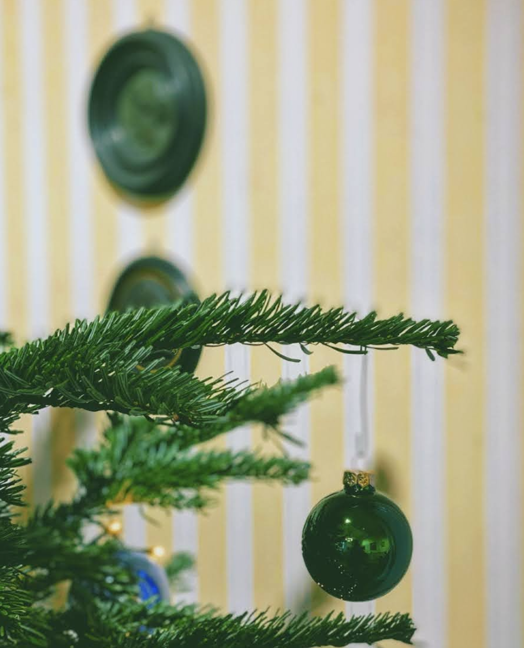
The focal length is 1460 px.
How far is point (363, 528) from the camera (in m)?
0.787
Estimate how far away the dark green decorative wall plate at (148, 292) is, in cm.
202.2
